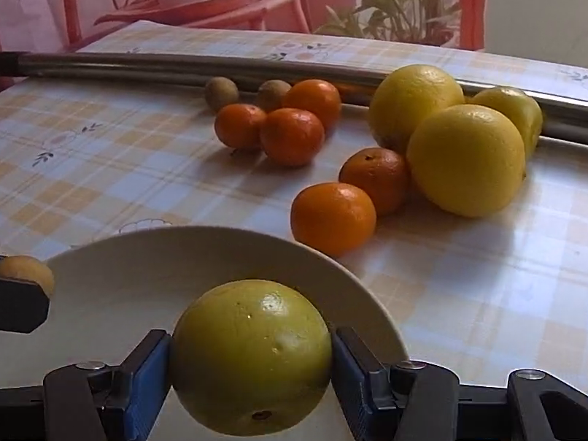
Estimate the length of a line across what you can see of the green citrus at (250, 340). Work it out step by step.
Real size ≈ 3.9 cm
Edges: (250, 279), (250, 436)
Apparent size = 436 - 279 = 157 px
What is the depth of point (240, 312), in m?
0.13
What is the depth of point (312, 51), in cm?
49.8
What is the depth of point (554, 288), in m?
0.22
